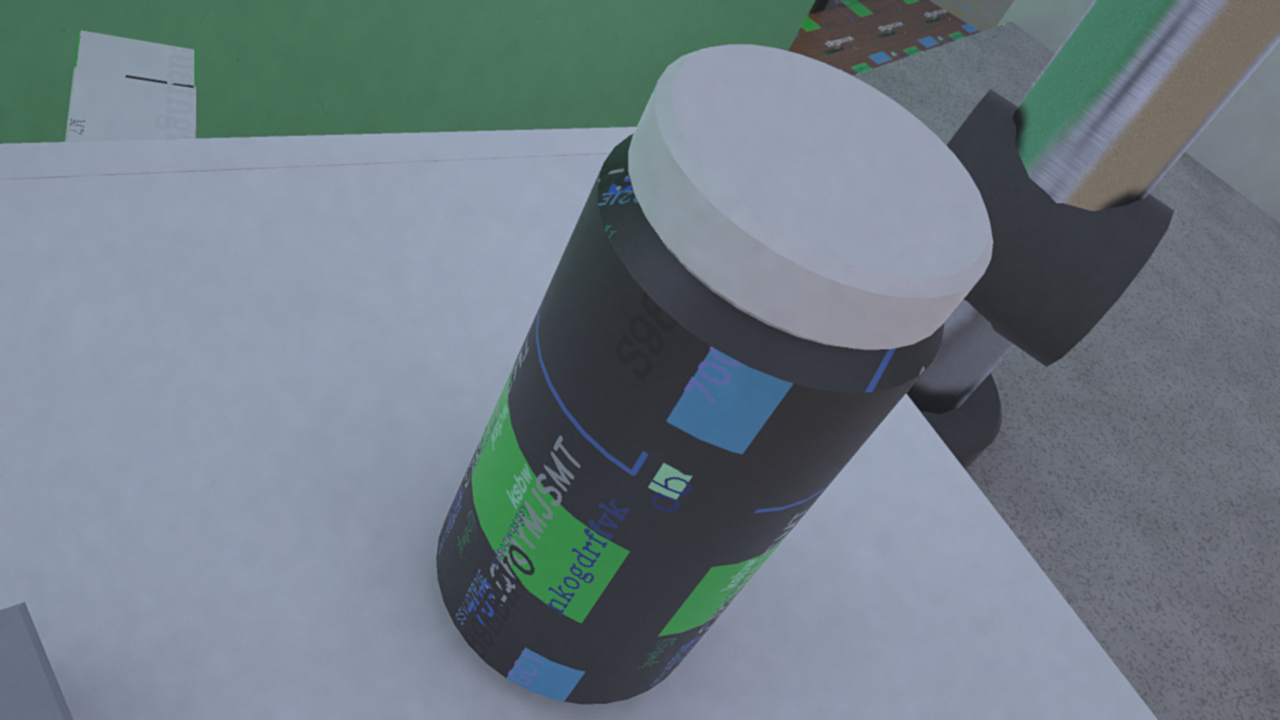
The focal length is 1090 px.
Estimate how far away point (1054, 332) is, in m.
0.565
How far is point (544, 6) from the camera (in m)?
1.002
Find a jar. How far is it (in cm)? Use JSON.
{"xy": [703, 365], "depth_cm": 16.1}
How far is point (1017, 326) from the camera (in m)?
0.576
